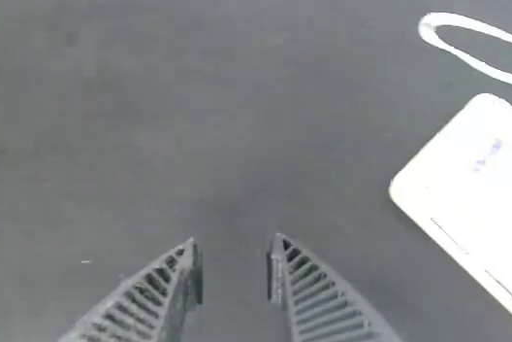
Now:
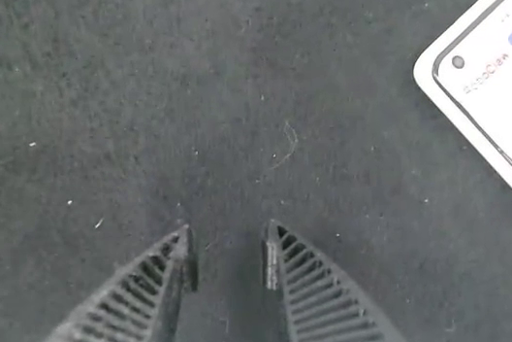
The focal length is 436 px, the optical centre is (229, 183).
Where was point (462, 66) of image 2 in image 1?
[423, 169]
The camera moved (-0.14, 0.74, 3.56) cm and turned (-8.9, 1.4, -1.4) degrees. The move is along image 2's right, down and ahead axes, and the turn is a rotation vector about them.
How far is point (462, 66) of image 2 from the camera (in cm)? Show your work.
Same point in image 1: (423, 169)
Lens distortion: small
Without the rotation = (423, 169) rotated by (8.9, -1.4, 1.4) degrees = (415, 106)
Parallax in x = 415 - 462 = -47 px
Pixels from centre = 415 - 229 = 186 px
Depth = (focal length × move right - pixels from centre × move ahead) / parallax = (436 × (-0.14) - 186 × 3.56) / (-47) = (-61.04 - 662.16) / (-47) = -723.2 / (-47) = 15.4 cm
